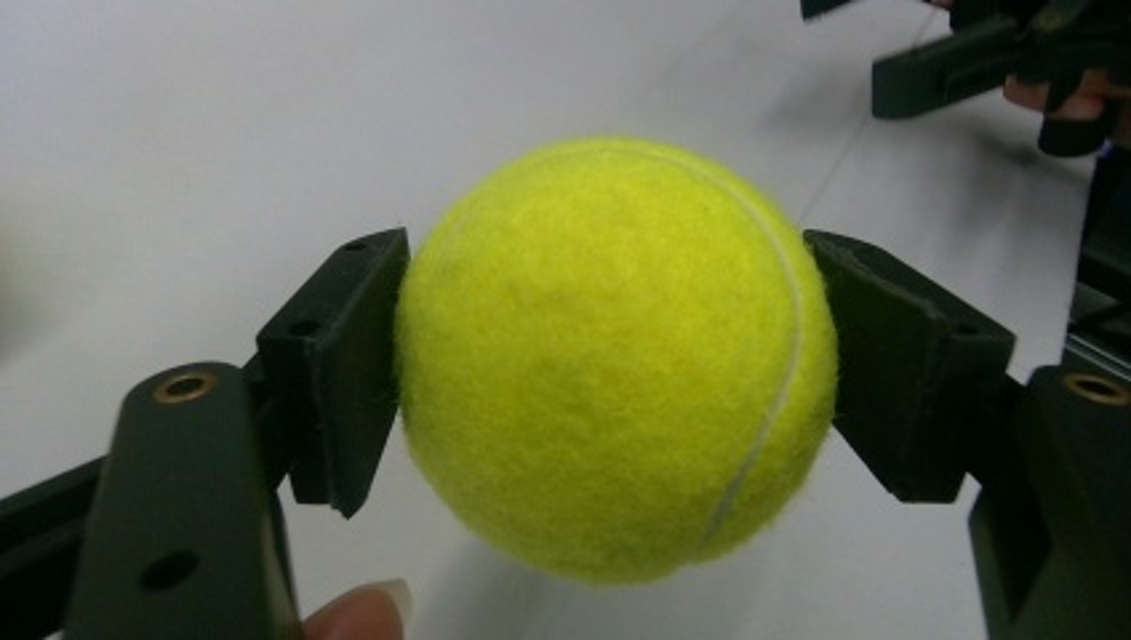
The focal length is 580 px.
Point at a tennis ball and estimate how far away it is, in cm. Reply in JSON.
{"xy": [617, 340], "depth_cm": 7.8}
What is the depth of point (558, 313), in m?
0.079
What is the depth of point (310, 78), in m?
0.248
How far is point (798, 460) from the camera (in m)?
0.085
